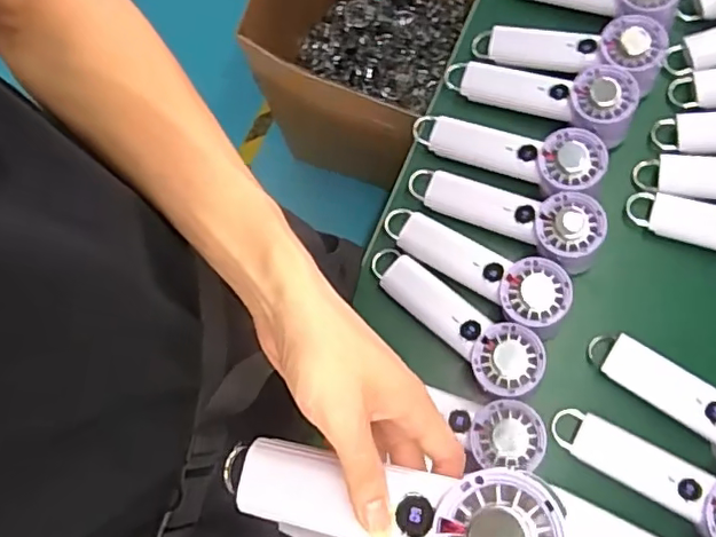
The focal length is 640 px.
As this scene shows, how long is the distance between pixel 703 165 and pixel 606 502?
0.34 m

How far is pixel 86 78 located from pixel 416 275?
35.5 centimetres

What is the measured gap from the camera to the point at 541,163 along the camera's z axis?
1.987 ft

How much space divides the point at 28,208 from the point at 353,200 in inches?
52.17

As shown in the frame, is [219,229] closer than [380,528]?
No

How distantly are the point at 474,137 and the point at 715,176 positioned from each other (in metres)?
0.24

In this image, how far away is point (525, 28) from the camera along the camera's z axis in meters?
0.68

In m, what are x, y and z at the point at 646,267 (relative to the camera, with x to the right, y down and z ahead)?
(0.294, -0.001, 0.626)

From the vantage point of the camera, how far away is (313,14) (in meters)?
1.64

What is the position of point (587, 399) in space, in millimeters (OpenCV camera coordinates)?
(218, 123, 592)

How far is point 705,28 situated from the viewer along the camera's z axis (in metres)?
0.66

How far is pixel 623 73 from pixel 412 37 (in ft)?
2.99

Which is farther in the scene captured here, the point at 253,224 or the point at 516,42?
the point at 516,42

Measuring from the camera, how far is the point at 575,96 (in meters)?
0.62

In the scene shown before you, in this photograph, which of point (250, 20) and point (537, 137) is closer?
point (537, 137)

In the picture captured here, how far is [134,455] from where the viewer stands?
353 mm

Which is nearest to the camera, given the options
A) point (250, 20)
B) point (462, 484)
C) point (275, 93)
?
point (462, 484)

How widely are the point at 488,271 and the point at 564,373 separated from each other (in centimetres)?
12.3

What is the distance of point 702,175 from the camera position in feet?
2.02

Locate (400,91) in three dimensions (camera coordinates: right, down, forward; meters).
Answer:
(0.096, -0.393, 1.401)

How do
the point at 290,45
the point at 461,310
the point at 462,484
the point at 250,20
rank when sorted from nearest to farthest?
1. the point at 462,484
2. the point at 461,310
3. the point at 290,45
4. the point at 250,20

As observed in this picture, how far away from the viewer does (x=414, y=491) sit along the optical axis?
330 mm

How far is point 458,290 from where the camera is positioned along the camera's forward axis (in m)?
0.62
